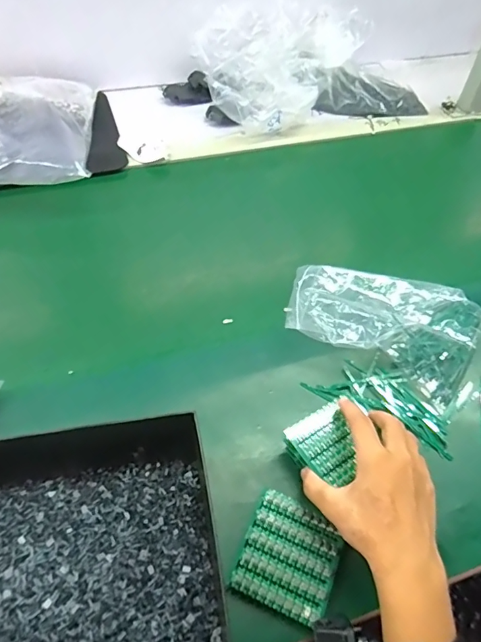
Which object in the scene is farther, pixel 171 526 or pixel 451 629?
pixel 171 526

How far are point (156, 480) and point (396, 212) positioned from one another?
0.84m

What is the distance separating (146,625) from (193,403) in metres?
0.21

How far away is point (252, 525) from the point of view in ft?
1.35

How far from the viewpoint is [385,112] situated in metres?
0.93

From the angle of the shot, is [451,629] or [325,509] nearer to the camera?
[451,629]

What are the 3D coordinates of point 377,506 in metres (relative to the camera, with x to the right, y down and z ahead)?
(0.107, 0.144, 0.355)

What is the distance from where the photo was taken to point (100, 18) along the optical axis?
0.90m

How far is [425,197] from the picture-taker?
101.1 cm

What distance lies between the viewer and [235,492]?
0.43 m

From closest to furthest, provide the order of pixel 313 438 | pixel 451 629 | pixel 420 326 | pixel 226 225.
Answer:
pixel 451 629, pixel 313 438, pixel 420 326, pixel 226 225

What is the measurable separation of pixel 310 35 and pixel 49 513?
976mm

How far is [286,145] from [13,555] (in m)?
0.78

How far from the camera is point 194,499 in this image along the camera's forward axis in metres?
0.40

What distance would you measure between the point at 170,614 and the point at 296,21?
3.371 feet

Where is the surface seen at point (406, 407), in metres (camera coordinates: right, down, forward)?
(0.183, 0.096, 0.503)

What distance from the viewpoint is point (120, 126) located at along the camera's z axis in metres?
0.86

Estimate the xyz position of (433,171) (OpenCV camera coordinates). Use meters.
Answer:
(0.416, -0.321, 0.982)

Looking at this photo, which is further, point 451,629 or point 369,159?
point 369,159

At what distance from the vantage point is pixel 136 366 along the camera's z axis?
0.51m

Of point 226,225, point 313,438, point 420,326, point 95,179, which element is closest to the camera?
point 313,438

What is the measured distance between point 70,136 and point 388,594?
2.341 feet

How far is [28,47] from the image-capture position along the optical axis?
0.90m
